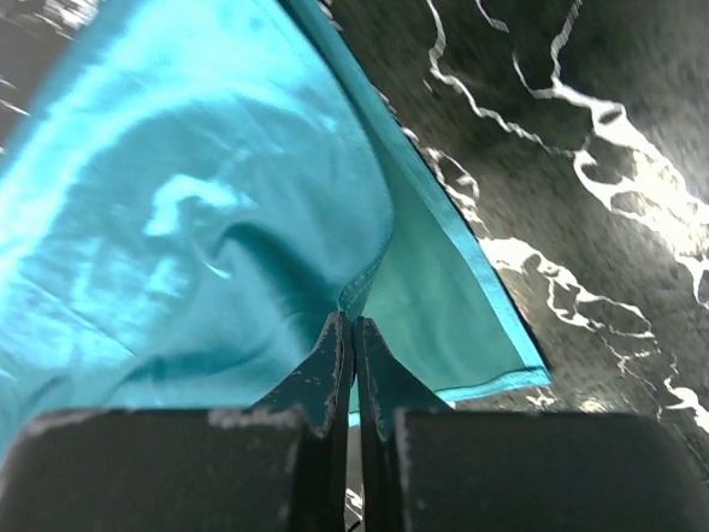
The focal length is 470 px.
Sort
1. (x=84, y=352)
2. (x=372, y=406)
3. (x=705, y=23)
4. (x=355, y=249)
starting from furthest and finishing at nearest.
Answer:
1. (x=84, y=352)
2. (x=355, y=249)
3. (x=705, y=23)
4. (x=372, y=406)

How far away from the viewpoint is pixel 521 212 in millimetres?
181

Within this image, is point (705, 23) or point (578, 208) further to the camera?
point (578, 208)

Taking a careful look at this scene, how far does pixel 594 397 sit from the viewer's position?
8.30 inches

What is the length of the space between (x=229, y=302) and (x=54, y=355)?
0.669 feet

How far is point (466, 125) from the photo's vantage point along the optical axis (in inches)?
6.78

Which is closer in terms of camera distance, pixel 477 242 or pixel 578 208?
pixel 578 208

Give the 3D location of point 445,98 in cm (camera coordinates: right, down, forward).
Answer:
(3.3, -6.1, 17.0)

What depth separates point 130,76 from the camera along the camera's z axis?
0.212 meters

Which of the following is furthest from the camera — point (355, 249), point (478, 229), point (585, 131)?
point (355, 249)

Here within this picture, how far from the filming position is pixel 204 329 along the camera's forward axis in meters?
0.281

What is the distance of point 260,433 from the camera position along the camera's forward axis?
0.110 ft

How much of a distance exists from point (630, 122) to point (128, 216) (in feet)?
0.790

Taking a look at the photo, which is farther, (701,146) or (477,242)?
(477,242)

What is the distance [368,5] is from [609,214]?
0.374ft

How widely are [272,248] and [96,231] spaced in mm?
121

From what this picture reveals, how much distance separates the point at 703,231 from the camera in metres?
0.160

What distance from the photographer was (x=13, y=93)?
0.253 metres

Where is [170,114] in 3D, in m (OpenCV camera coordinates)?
(-0.084, -0.069, 0.214)

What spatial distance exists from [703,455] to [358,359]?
0.191m

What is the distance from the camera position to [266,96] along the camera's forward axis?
0.194 metres

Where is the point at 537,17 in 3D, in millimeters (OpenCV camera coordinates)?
(58, -79, 147)
